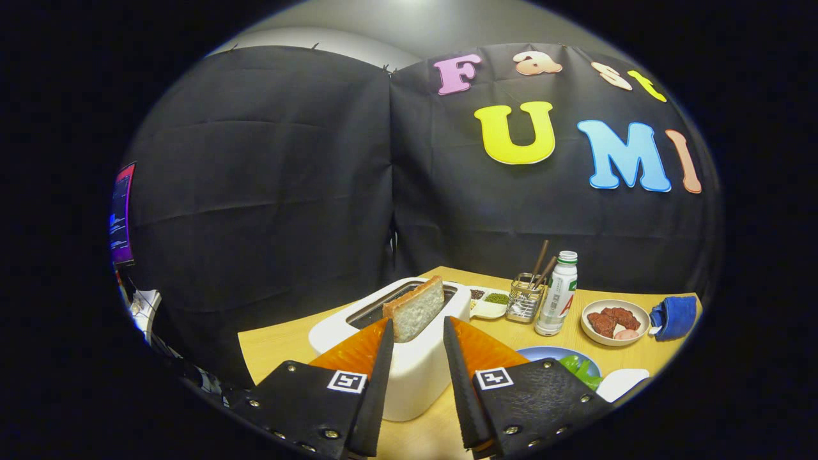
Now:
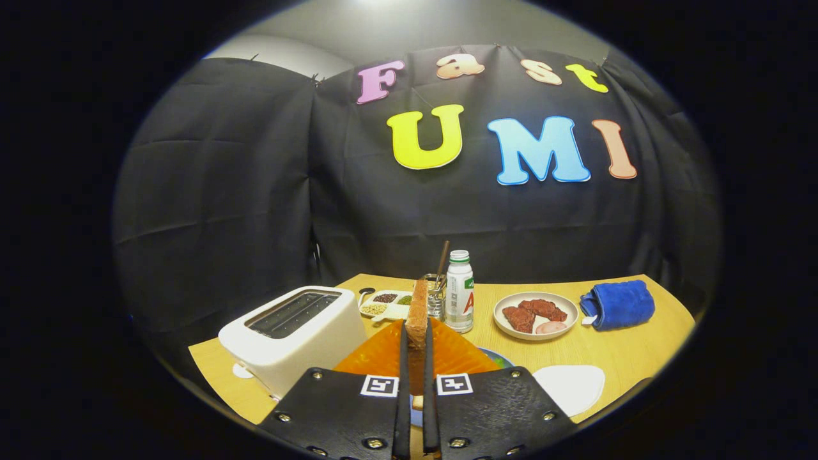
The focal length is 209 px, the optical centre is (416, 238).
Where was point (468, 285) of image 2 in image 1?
[571, 287]
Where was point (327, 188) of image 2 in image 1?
[413, 178]
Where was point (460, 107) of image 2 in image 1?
[548, 105]
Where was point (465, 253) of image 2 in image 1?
[574, 254]
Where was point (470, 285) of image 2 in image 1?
[573, 287]
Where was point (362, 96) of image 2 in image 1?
[443, 88]
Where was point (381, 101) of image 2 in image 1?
[465, 93]
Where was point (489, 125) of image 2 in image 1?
[579, 125]
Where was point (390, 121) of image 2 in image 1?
[477, 114]
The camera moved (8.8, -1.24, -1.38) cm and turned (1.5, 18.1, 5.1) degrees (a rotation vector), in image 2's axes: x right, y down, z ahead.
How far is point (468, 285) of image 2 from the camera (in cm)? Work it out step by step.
Match in image 1: (571, 287)
Lens distortion: too large to triangulate
Depth by eye ≈ 38.7 cm
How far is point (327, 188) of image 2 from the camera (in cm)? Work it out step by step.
Match in image 1: (413, 178)
Lens distortion: too large to triangulate
Depth by eye ≈ 89.6 cm
